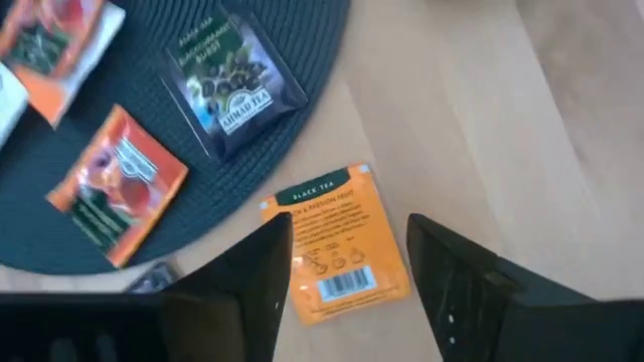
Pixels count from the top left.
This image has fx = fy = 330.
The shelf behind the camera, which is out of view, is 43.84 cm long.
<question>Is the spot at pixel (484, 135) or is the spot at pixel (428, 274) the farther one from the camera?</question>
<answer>spot at pixel (484, 135)</answer>
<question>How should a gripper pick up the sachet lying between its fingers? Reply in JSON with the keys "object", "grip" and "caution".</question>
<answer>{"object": "orange black tea sachet", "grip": "close the fingers gently on opposite edges of the sachet", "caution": "it is thin and flat, so avoid squeezing hard enough to crumple or tear it"}</answer>
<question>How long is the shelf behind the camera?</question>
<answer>The shelf behind the camera is 43.84 cm long.</answer>
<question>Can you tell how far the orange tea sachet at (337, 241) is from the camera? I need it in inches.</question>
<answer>6.8</answer>
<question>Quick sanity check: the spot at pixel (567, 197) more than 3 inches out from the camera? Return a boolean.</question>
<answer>true</answer>
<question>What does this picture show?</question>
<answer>A black gripper is positioned over a pale wooden surface with several tea sachets, some of them lying on a dark round mat.</answer>
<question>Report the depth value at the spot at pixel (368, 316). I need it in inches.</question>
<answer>6.8</answer>
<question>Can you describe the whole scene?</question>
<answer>The view looks down on a pale wood-grain surface with a dark blue-green round mat at the upper left. A dark blackcurrant tea sachet and some orange-red sachets rest on or around the mat, while an orange black tea sachet lies on the bare wood. Two black gripper fingers reach in from the bottom, on either side of that orange sachet.</answer>
